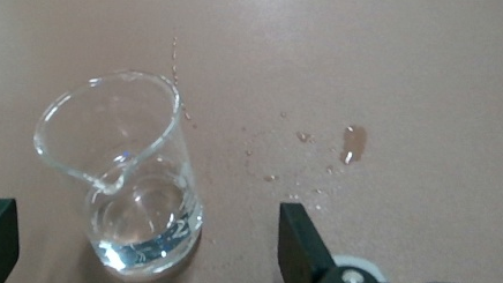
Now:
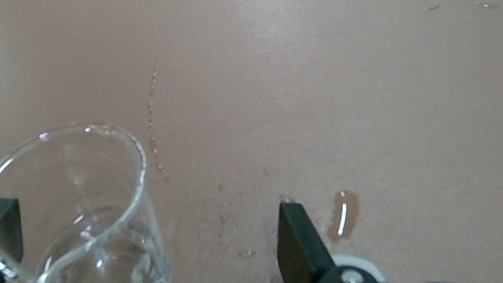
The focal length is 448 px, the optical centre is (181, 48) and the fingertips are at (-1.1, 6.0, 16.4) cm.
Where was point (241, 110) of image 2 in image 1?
[257, 67]
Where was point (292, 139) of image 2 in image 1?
[304, 88]
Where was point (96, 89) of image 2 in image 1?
[121, 58]
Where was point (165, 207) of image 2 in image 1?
[196, 146]
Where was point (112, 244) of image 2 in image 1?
[148, 182]
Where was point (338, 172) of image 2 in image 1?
[347, 112]
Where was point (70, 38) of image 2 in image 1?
[91, 18]
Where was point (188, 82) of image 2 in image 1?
[206, 47]
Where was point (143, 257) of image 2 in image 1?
[175, 191]
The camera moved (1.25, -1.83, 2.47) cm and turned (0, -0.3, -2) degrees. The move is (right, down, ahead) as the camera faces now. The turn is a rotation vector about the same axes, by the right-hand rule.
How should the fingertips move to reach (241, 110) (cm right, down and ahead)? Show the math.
Same point in image 1: (257, 67)
Lens distortion: small
Corrected for the turn = (257, 67) rotated by (0, 0.3, 2) degrees = (259, 70)
Shift in y = 70 - 110 = -40 px
Pixels from centre = 70 - 48 = 22 px
Depth = (focal length · move down - pixels from centre · move ahead) / shift = (448 · (-1.83) - 22 · 2.47) / (-40) = (-819.84 - 54.34) / (-40) = -874.18 / (-40) = 21.9 cm
Right of the camera = (x - centre x) · depth / focal length = (241 - 181) · 21.9 / 448 = 2.9 cm
Down from the camera = (y - centre y) · depth / focal length = (110 - 48) · 21.9 / 448 = 3.0 cm
From the fingertips = (right, down, depth) - fingertips = (2.9, 3.0, 21.9) - (-1.1, 6.0, 16.4) = (4.0, -3.0, 5.5) cm
Between the fingers? no
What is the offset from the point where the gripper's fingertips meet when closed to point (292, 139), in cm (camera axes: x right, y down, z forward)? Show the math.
Same point in image 1: (304, 88)
Lens distortion: small
Corrected for the turn = (304, 88) rotated by (0, 0.3, 2) degrees = (305, 92)
Shift in y = 92 - 139 = -47 px
Pixels from centre = 92 - 48 = 44 px
Depth = (focal length · move down - pixels from centre · move ahead) / shift = (448 · (-1.83) - 44 · 2.47) / (-47) = (-819.84 - 108.68) / (-47) = -928.52 / (-47) = 19.8 cm
Right of the camera = (x - centre x) · depth / focal length = (292 - 181) · 19.8 / 448 = 4.9 cm
Down from the camera = (y - centre y) · depth / focal length = (139 - 48) · 19.8 / 448 = 4.0 cm
From the fingertips = (right, down, depth) - fingertips = (4.9, 4.0, 19.8) - (-1.1, 6.0, 16.4) = (6.0, -2.0, 3.4) cm
Between the fingers? no
